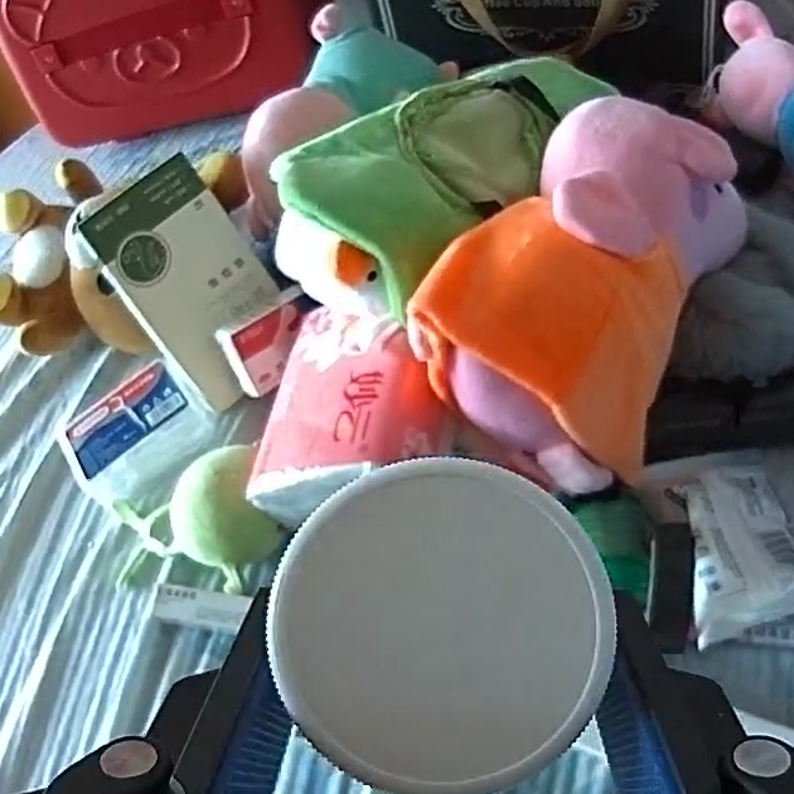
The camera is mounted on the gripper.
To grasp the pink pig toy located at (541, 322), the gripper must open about 94 mm.
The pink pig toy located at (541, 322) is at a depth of 288 mm.
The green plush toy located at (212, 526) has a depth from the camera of 359 mm.
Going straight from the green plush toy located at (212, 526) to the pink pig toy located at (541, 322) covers 186 mm.
